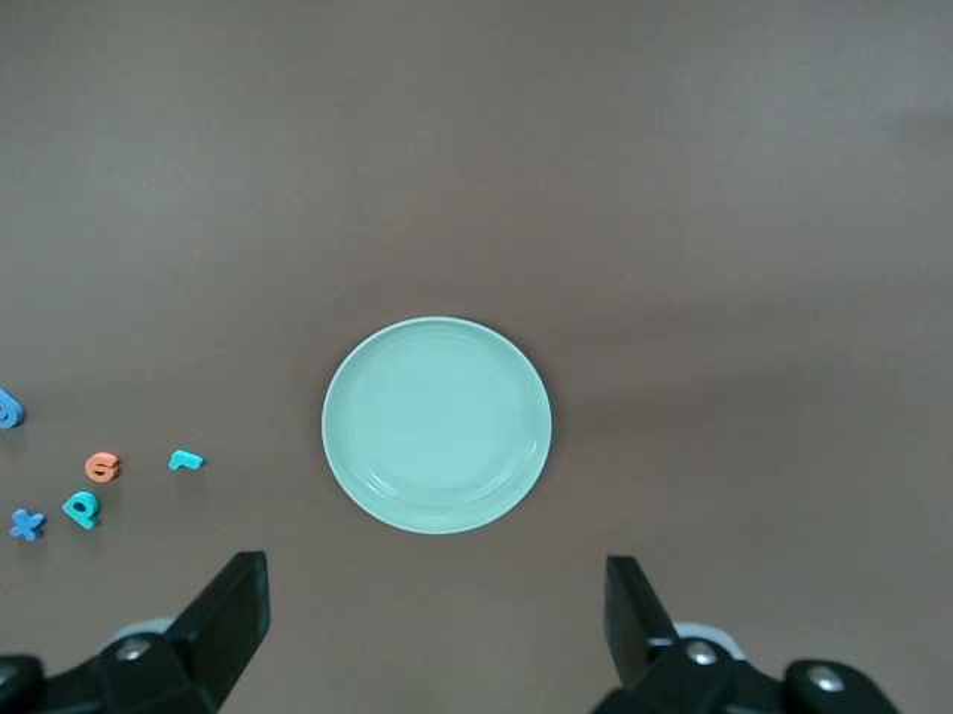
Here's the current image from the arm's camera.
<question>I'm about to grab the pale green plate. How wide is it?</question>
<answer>Roughly 19.7 centimetres</answer>
